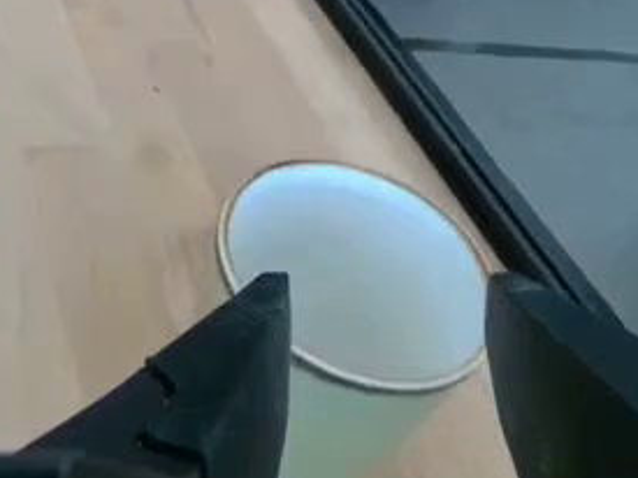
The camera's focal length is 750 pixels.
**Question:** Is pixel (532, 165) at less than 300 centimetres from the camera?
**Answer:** Yes.

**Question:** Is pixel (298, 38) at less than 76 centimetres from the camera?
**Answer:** Yes.

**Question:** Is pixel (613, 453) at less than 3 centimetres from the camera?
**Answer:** No.

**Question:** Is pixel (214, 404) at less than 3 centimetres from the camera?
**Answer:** No.

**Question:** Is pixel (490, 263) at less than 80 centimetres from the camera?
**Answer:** Yes.

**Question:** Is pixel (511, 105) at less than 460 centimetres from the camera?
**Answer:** Yes.

